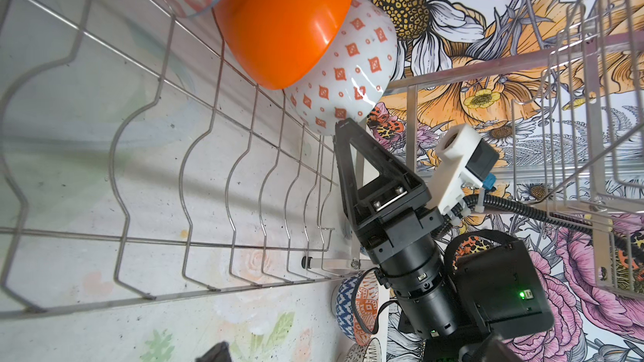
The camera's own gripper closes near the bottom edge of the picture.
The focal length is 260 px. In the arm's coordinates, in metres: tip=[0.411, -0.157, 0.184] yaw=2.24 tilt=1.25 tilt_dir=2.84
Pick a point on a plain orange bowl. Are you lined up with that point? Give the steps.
Plain orange bowl: at (280, 25)
Going straight down, the gripper lands at: (95, 312)
Gap right in the image: about 0.019 m
Gap up in the image: about 0.155 m
Image right, in the arm's axes = (cos(yaw), sin(yaw)) = (cos(2.24), sin(2.24)) = (-0.620, 0.784)
Image up, in the arm's axes = (-sin(yaw), cos(yaw)) = (-0.784, -0.620)
Move = gap right * image right + gap up * image up = 0.019 * (-0.620, 0.784) + 0.155 * (-0.784, -0.620) = (-0.133, -0.081) m
Goal = tip + move = (0.411, -0.157) + (-0.133, -0.081) = (0.278, -0.238) m
Distance to move = sqrt((-0.133)^2 + (-0.081)^2) = 0.156 m
Lined up (within 0.02 m)? 0.156 >= 0.02, so no
